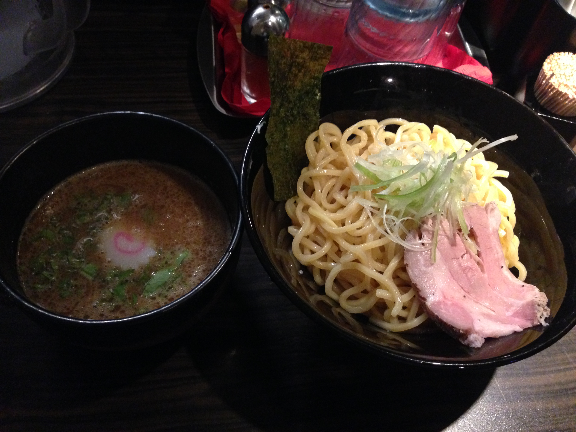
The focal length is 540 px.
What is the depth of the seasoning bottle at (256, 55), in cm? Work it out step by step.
Edge pixels: (265, 0), (264, 97)
Real span: about 9.2 cm
Apparent span = sqrt((265 - 264)^2 + (97 - 0)^2) = 97 px
Distance = focal length * real span / apparent span = 540 * 9.2 / 97 = 51.2 cm
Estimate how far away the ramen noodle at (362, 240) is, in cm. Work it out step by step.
Edge pixels: (286, 211), (515, 211)
Real span: about 16.5 cm
Apparent span = 515 - 286 = 229 px
Distance = focal length * real span / apparent span = 540 * 16.5 / 229 = 38.9 cm
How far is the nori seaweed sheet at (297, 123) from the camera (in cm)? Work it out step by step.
Edge pixels: (303, 41), (275, 200)
Real span: about 11.2 cm
Apparent span = sqrt((303 - 275)^2 + (200 - 41)^2) = 161 px
Distance = focal length * real span / apparent span = 540 * 11.2 / 161 = 37.6 cm
